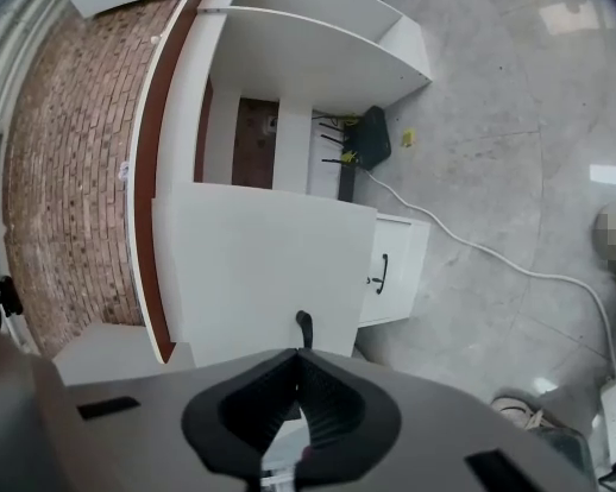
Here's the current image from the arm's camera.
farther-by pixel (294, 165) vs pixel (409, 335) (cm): 22.9
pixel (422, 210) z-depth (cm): 54.6
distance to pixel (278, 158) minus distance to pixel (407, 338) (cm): 19.4
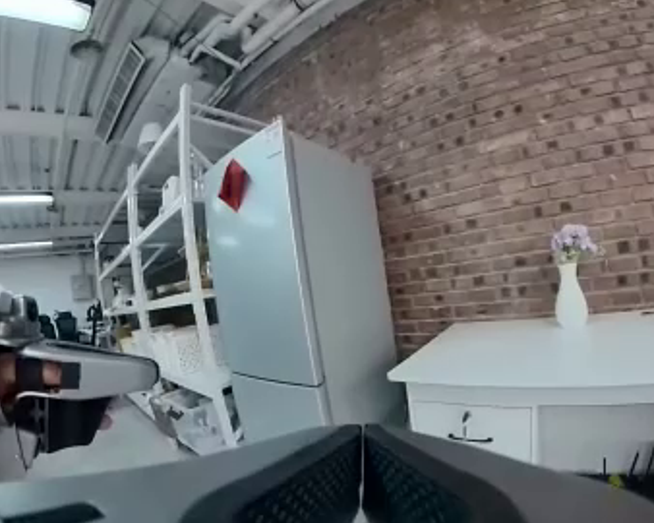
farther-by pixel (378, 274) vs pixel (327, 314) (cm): 30.0
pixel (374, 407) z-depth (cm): 107.4
